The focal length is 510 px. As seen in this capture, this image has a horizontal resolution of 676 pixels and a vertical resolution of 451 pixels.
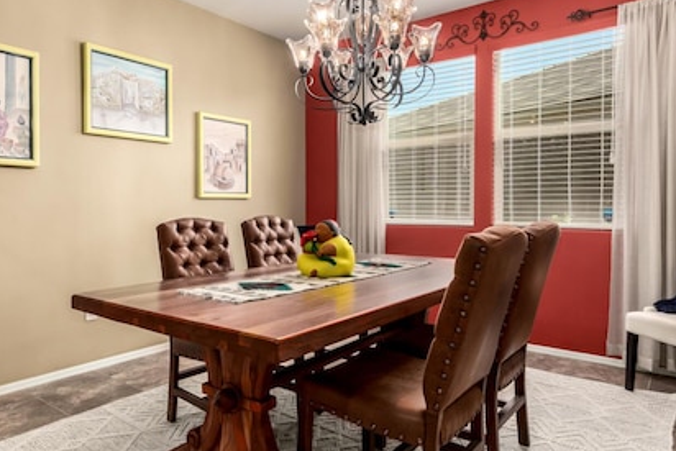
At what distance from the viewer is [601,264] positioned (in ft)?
12.3

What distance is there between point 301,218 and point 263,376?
137 inches

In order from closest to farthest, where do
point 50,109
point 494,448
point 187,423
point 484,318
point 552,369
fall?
1. point 484,318
2. point 494,448
3. point 187,423
4. point 50,109
5. point 552,369

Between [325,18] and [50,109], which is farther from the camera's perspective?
[50,109]

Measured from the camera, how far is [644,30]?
3498 mm

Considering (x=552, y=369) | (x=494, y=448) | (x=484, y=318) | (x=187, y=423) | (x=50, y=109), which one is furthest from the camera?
(x=552, y=369)

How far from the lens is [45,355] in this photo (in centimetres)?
301

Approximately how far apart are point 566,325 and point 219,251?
8.44 feet

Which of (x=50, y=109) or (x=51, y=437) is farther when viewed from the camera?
(x=50, y=109)

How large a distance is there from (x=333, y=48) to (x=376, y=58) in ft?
0.82

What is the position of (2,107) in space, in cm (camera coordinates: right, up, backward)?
(-191, 67, -272)

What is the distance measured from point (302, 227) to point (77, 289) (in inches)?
89.6

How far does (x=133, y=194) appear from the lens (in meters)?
3.53

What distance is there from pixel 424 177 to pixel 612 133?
4.62 feet

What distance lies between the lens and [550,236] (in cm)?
207

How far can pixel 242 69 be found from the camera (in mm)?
4427

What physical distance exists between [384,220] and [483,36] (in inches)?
66.3

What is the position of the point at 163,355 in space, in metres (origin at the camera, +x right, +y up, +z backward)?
(-1.28, -0.94, -3.65)

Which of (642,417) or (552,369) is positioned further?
(552,369)

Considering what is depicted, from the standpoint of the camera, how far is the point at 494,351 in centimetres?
187

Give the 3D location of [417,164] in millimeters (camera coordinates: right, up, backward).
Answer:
(671, 530, -4546)

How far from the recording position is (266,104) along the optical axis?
15.4 feet

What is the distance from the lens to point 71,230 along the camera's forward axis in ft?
10.3
